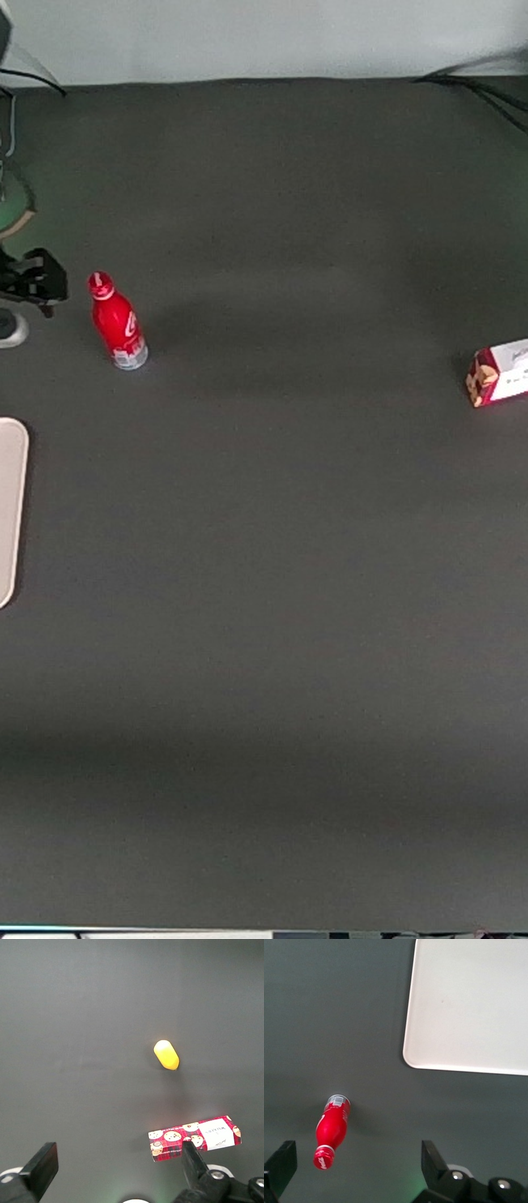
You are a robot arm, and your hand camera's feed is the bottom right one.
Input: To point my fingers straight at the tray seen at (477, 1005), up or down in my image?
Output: Up.
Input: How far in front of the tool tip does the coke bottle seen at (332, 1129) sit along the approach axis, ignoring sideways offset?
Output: 19 cm.
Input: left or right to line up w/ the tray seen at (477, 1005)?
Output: Right.
